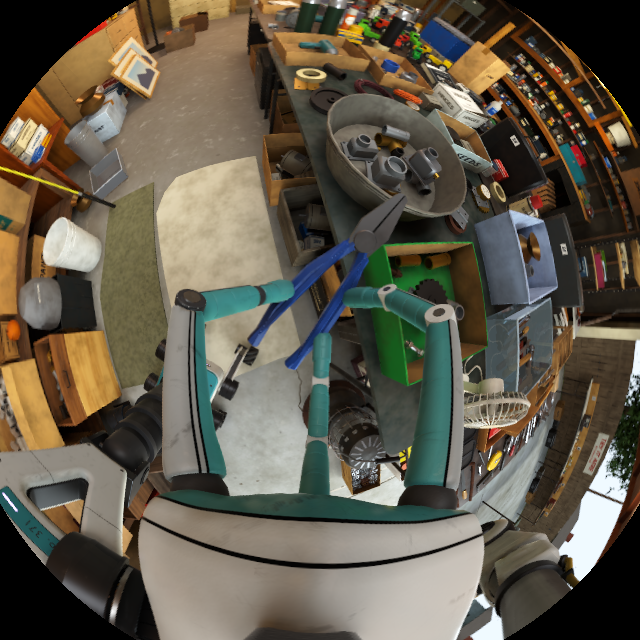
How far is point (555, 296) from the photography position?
2.212ft

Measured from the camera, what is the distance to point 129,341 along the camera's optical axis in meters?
0.96

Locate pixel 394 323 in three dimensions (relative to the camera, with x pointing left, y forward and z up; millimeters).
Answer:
(-150, 430, -7)

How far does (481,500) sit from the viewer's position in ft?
6.08

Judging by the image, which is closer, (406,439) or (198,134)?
(406,439)

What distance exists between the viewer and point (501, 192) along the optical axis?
0.67 meters

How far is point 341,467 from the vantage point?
1278mm

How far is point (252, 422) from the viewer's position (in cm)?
114.8

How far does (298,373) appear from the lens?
3.966ft

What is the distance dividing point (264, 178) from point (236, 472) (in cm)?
184.8

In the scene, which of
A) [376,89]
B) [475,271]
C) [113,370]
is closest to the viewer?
[475,271]

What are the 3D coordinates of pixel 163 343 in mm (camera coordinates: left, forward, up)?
(631, 739, -95)

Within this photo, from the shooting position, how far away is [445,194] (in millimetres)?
531

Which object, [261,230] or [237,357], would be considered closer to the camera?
[237,357]

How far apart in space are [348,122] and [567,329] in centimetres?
142.6

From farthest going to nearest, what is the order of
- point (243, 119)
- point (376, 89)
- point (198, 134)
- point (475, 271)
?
point (243, 119), point (198, 134), point (376, 89), point (475, 271)

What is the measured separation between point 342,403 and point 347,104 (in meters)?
1.24

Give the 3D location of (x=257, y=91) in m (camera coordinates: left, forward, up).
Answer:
(0.480, 1.006, 1.753)

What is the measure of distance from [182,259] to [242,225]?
15.31 inches

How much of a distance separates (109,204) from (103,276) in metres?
0.47

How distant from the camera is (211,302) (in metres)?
0.09

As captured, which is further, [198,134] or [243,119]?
[243,119]

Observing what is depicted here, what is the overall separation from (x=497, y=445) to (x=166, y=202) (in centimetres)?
224.8
